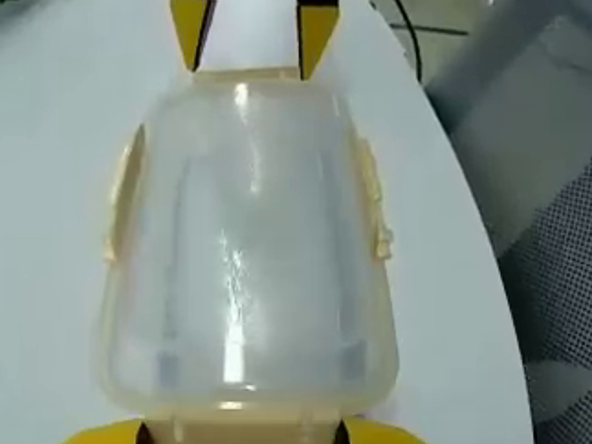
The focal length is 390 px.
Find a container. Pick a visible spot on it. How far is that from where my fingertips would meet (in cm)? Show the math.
Where the fingertips would meet: pixel (253, 391), depth ≈ 12.4 cm
Container: pixel (248, 318), depth ≈ 19.0 cm
Forward = object depth − fingertip depth = 19.0 − 12.4 = 6.6 cm
Right of the fingertips ≈ -0.4 cm
Down from the fingertips ≈ -1.2 cm
Total distance = √(forward² + right² + down²) = √(6.6² + (-0.4)² + (-1.2)²) = 6.7 cm
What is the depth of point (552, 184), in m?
0.22
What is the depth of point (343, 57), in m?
0.34
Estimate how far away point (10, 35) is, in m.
0.45
